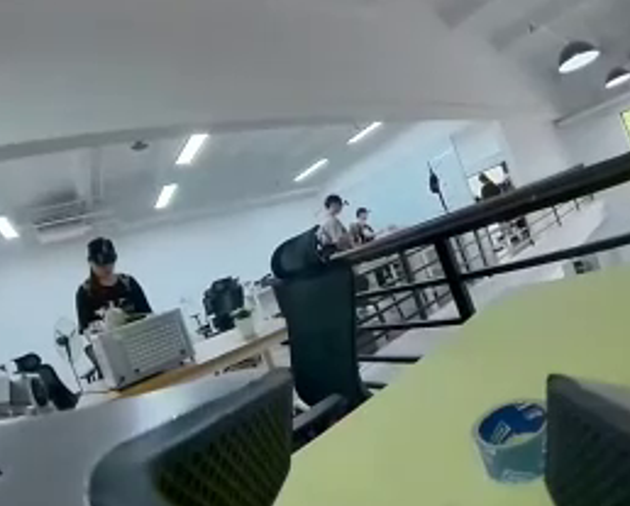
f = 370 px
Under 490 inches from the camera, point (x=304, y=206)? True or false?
true

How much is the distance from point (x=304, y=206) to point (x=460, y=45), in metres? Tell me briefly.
Point (x=460, y=45) lies at a distance from point (x=304, y=206) of about 3.465 metres.

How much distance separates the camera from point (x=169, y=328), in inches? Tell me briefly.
In camera coordinates, point (x=169, y=328) has a depth of 71.3 inches.

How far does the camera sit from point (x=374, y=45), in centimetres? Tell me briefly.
The distance from the camera to point (x=374, y=45) is 346.0 centimetres.

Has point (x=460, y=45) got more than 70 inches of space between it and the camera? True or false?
true

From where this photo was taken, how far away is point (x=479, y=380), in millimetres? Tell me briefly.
Measured from the camera, point (x=479, y=380) is 547 millimetres away.

